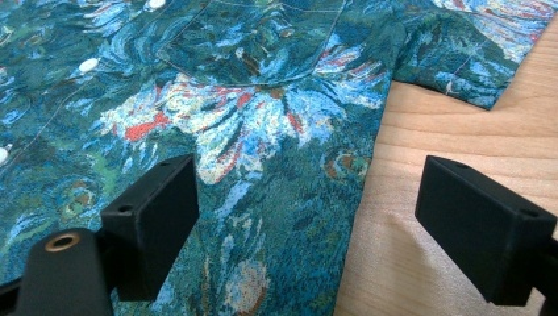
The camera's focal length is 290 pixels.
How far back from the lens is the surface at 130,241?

0.063 meters.

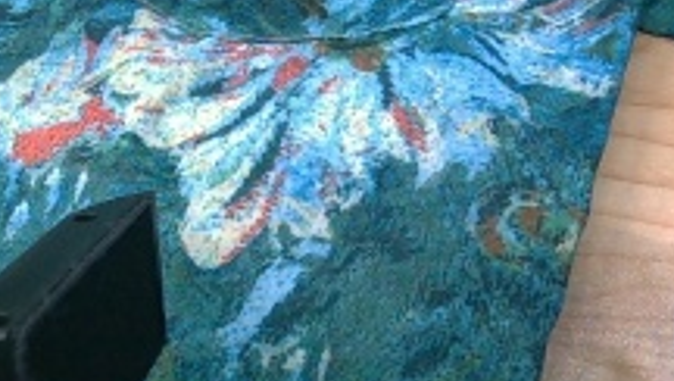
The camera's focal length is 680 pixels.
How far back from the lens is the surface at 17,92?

0.161 meters.

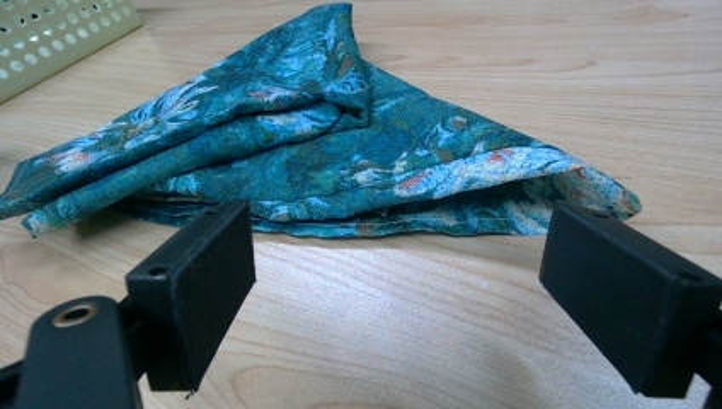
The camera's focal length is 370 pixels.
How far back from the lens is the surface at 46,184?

0.181 meters.

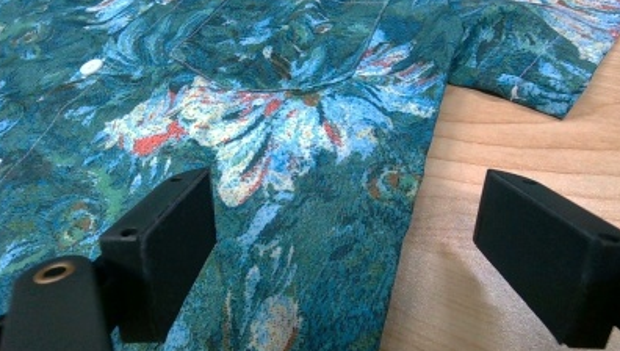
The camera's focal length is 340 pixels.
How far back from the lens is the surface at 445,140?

0.135 meters.

